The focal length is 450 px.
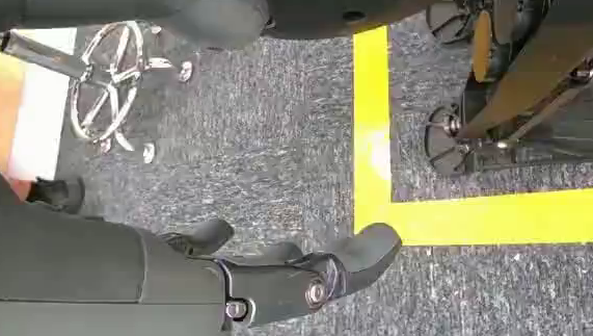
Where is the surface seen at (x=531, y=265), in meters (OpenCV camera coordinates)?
(0.285, 0.119, 0.556)

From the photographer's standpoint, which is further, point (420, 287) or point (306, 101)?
point (306, 101)

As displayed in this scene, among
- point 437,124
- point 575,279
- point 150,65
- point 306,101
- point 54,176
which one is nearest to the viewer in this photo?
point 575,279

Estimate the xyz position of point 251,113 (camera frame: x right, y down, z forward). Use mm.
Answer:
(-90, -107, 896)

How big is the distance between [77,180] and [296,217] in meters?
0.76

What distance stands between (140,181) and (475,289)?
0.78 m

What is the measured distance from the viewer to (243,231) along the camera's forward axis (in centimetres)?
84.1

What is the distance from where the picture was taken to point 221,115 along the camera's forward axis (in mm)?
948

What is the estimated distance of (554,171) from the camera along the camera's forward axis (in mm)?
565

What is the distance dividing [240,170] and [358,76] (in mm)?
290

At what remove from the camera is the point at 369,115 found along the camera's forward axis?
73.8 cm

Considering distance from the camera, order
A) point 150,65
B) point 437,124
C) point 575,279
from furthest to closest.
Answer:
point 150,65, point 437,124, point 575,279

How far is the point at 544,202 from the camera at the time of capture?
0.56m

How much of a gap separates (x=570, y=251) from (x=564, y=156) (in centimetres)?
11.3

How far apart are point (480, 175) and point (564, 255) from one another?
139 millimetres

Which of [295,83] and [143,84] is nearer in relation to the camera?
[295,83]

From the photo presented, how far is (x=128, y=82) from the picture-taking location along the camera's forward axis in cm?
108.3

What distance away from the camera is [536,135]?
564 millimetres

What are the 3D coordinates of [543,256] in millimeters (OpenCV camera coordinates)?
(297, 107, 550)

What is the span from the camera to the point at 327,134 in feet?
2.56

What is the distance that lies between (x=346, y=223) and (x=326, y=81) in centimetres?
25.7

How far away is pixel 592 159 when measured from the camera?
53.9 centimetres

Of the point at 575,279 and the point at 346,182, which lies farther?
the point at 346,182
